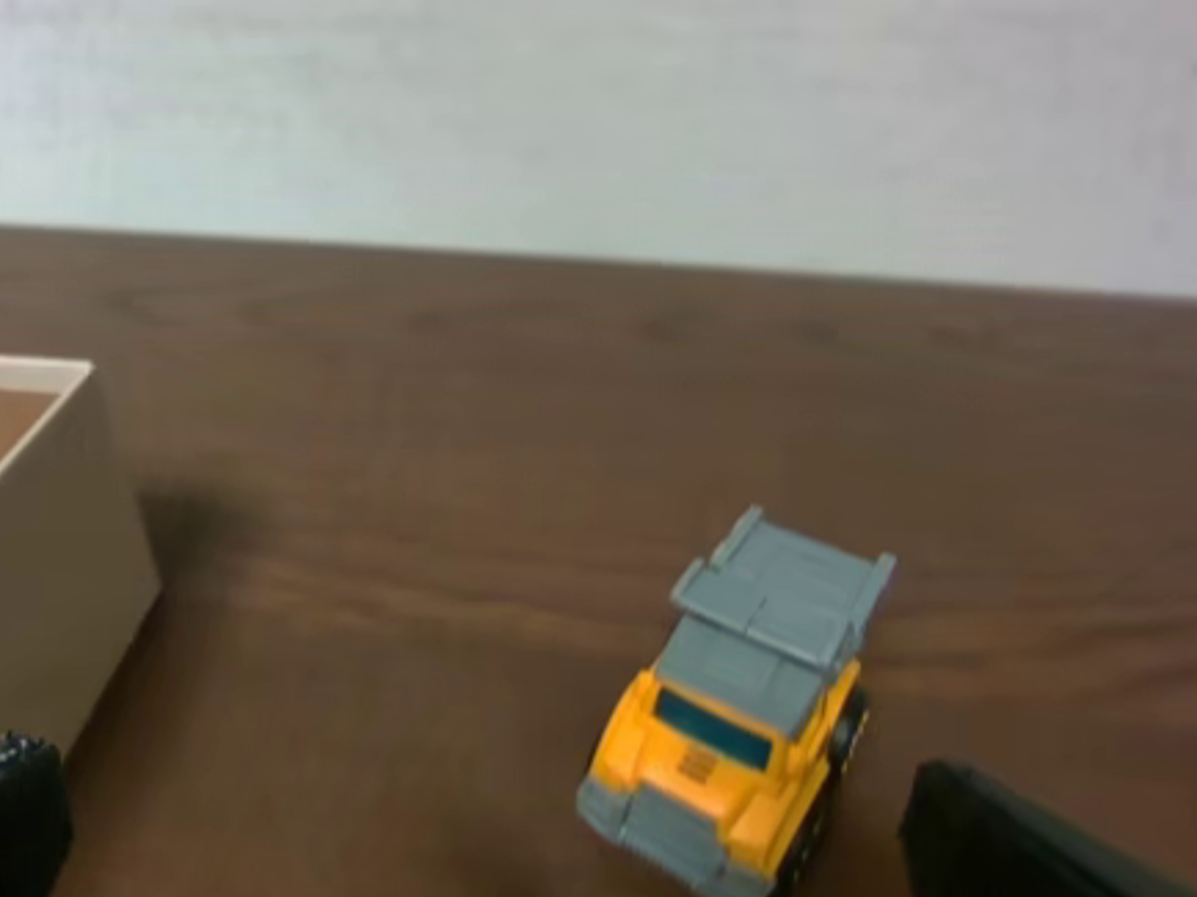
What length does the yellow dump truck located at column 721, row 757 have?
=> 0.106 metres
